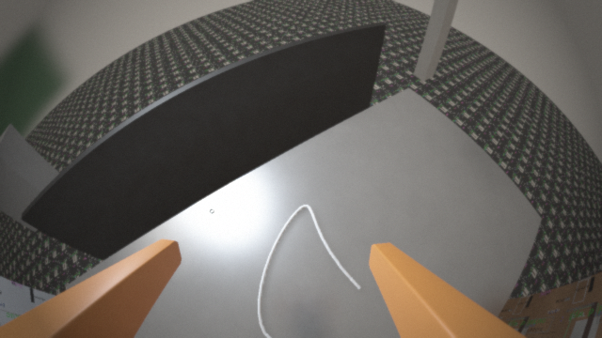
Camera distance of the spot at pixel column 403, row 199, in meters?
0.405 meters
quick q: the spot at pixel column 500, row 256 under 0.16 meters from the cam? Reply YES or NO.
NO
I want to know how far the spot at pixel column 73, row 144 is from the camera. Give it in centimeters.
147.3 centimeters
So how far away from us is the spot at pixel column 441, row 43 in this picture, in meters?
1.362 meters
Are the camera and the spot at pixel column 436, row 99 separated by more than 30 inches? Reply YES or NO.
YES
